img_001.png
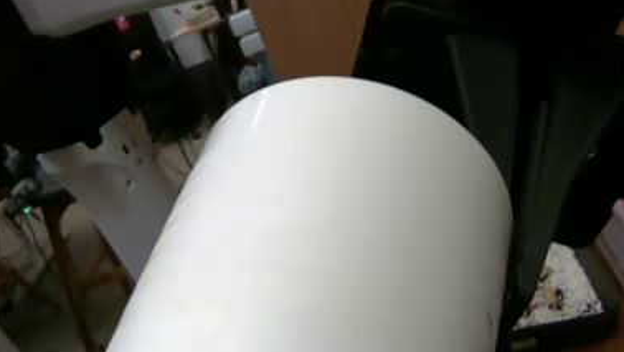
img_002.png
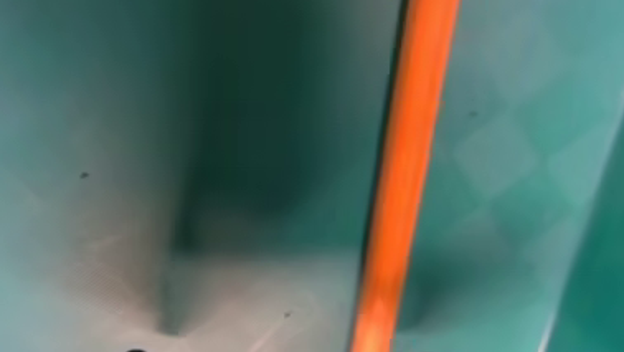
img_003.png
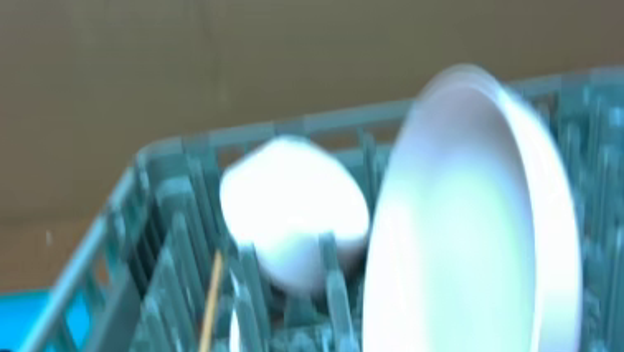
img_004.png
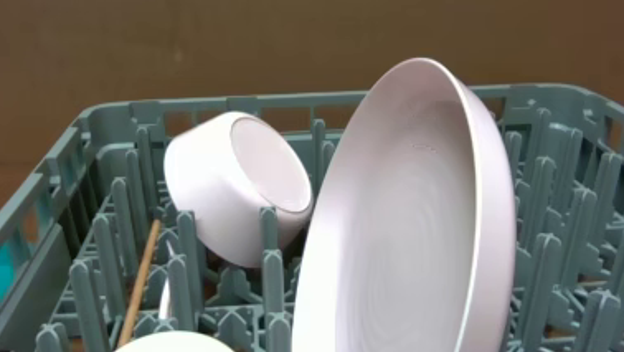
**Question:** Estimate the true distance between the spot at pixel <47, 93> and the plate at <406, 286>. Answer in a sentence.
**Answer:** The real-world distance between the spot at pixel <47, 93> and the plate at <406, 286> is approximately 0.510 meters.

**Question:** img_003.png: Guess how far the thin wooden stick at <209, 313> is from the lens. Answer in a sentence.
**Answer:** The thin wooden stick at <209, 313> is at a depth of 0.396 meters.

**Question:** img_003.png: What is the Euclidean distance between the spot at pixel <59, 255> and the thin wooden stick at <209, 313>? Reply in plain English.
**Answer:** Straight-line distance, the spot at pixel <59, 255> to the thin wooden stick at <209, 313>: 0.270 meters.

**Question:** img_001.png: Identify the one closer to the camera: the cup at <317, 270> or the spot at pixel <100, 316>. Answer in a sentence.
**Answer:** Of the cup at <317, 270> and the spot at pixel <100, 316>, the lower depth value goes to the cup at <317, 270>.

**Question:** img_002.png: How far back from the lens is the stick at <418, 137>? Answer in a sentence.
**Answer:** The camera sees the stick at <418, 137> at a depth of 0.095 meters.

